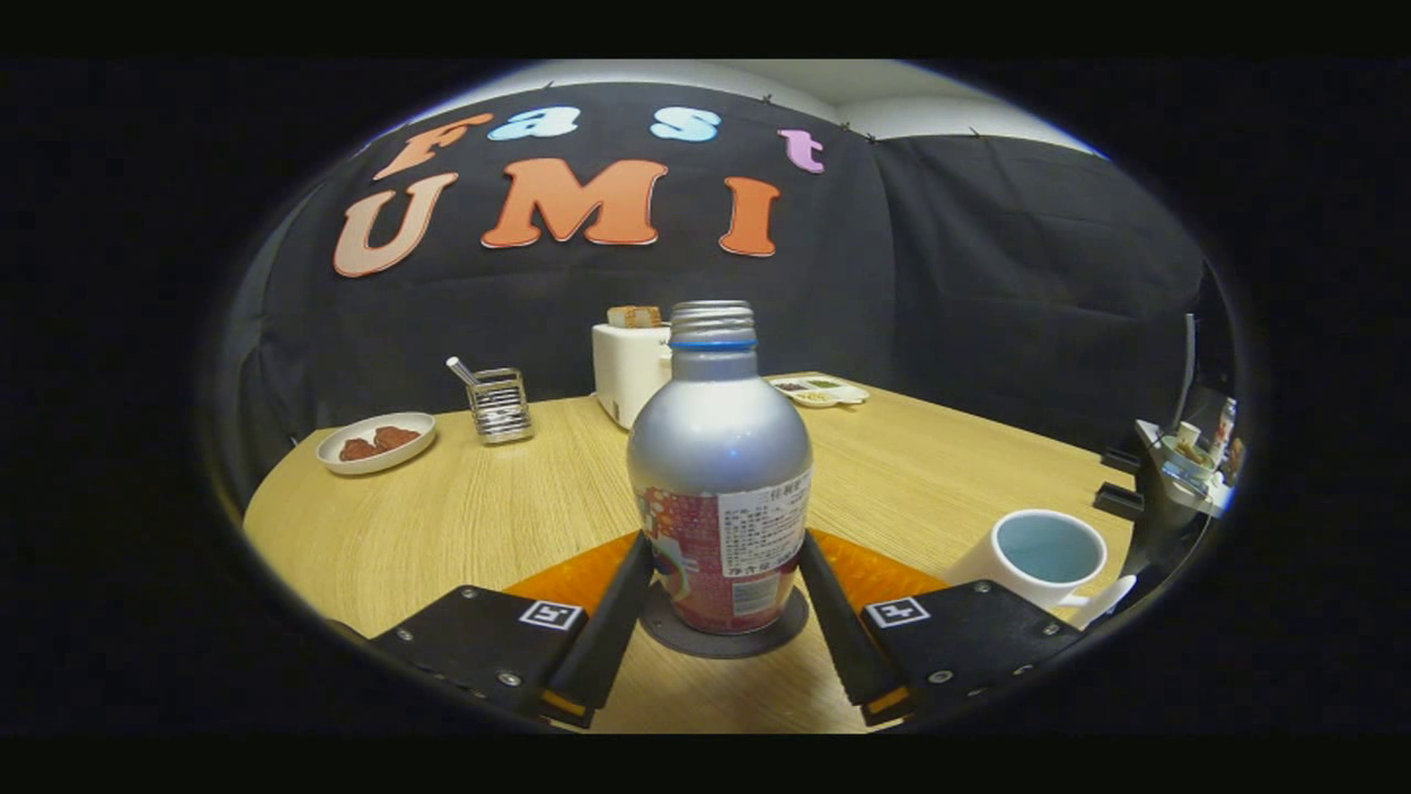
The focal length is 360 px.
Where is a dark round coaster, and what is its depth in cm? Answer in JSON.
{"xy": [712, 646], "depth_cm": 12.8}
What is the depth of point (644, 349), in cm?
38.8
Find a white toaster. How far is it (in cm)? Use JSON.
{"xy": [629, 349], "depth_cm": 38.6}
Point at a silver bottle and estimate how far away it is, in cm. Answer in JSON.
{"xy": [718, 444], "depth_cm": 9.7}
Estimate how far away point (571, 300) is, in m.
0.542
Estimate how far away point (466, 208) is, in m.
0.390
